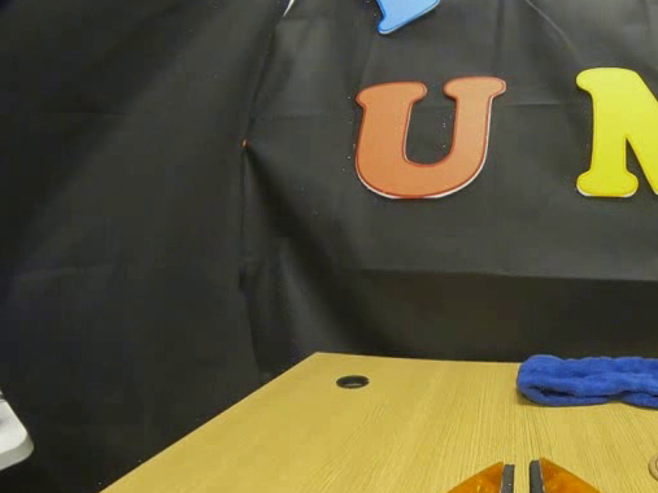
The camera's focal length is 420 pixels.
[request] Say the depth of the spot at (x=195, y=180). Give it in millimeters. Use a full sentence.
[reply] The z-distance from the camera to the spot at (x=195, y=180) is 857 millimeters.
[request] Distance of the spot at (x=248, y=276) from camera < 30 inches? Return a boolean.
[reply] False
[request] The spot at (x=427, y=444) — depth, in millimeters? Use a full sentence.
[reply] The depth of the spot at (x=427, y=444) is 404 millimeters.
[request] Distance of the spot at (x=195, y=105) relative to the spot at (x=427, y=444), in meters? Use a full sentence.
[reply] As the crow flies, the spot at (x=427, y=444) to the spot at (x=195, y=105) is 0.861 meters.
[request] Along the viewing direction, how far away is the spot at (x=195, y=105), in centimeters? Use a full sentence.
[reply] In this image, the depth of the spot at (x=195, y=105) is roughly 85.8 centimeters.
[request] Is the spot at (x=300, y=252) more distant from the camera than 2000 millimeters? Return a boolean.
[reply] False
